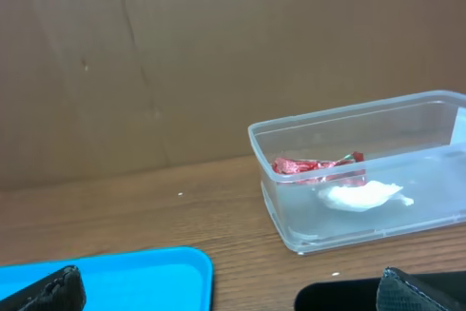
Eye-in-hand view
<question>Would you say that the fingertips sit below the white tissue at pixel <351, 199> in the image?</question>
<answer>Yes.</answer>
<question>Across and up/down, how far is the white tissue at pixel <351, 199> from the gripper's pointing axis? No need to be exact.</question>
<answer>Right by 13 cm, down by 10 cm.</answer>
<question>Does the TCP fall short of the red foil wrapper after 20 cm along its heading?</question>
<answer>Yes.</answer>
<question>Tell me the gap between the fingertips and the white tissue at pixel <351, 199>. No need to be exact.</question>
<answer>27 cm.</answer>
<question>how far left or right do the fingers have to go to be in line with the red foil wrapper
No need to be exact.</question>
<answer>Right by 7 cm.</answer>
